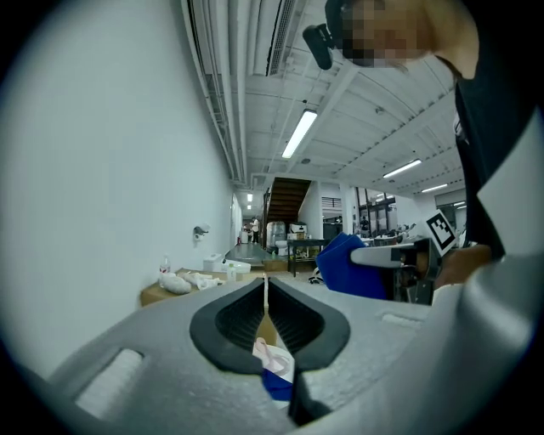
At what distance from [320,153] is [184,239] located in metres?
3.230

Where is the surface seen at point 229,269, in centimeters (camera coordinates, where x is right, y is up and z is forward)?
(-25.7, -36.1, 79.9)

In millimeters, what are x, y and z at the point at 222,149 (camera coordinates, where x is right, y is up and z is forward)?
(-1026, 1472, 2577)

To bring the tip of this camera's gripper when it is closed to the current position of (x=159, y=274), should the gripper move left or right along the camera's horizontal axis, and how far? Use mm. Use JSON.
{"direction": "left", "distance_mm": 803}

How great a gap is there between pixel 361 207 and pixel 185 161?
17.247 feet

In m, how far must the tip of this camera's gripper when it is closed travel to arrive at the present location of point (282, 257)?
3.661

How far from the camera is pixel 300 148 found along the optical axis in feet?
8.134

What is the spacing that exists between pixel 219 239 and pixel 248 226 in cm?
227.0

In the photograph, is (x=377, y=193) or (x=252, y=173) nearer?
(x=252, y=173)

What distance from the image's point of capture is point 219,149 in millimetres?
2398

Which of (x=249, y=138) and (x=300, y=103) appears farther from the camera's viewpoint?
(x=249, y=138)

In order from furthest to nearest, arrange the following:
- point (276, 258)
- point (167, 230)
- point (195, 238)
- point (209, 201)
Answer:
point (276, 258), point (209, 201), point (195, 238), point (167, 230)

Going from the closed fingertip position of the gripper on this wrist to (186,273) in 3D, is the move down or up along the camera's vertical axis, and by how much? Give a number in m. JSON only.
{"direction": "down", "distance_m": 0.404}

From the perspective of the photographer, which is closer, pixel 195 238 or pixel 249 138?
pixel 195 238

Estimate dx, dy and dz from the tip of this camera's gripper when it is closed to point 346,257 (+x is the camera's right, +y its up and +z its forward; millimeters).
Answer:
(116, -15, 73)

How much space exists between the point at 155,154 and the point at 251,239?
4506 millimetres

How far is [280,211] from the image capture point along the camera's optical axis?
4.494 m

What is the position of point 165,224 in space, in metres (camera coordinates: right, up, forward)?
(-0.815, -0.073, 0.856)

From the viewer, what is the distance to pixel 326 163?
3249mm

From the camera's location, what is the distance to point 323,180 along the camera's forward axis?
3.816 m

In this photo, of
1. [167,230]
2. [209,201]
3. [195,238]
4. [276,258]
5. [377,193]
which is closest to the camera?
[167,230]

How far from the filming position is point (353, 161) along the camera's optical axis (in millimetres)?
3013

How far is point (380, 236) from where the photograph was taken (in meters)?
3.991

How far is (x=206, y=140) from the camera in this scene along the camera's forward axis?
5.267ft

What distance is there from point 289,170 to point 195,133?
2713mm

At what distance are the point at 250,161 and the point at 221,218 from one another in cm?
169.9

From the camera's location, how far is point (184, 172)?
1122 mm
